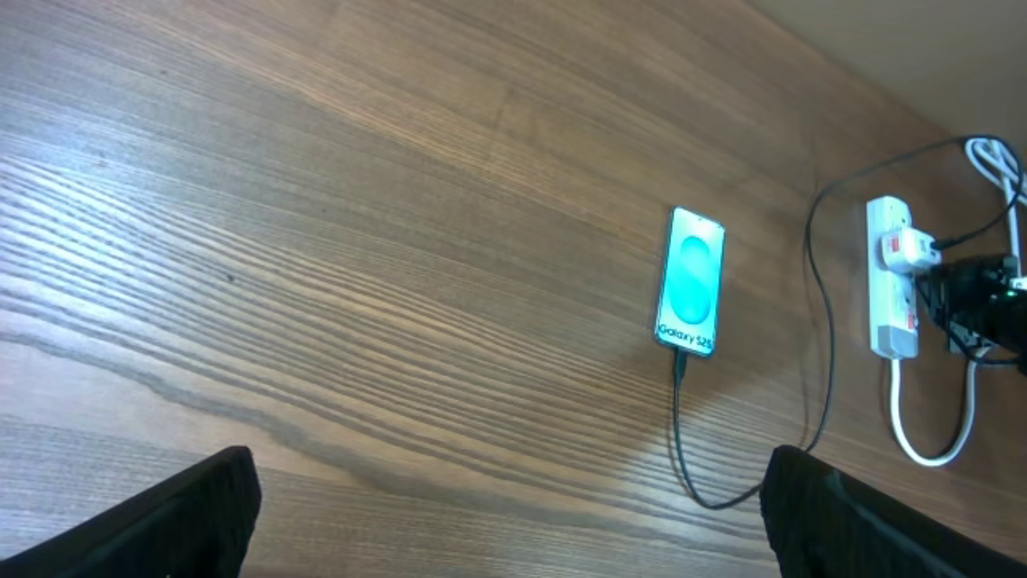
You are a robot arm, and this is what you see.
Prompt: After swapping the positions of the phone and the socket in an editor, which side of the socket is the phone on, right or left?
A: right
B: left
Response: A

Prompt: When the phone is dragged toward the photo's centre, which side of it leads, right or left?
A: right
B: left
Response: B

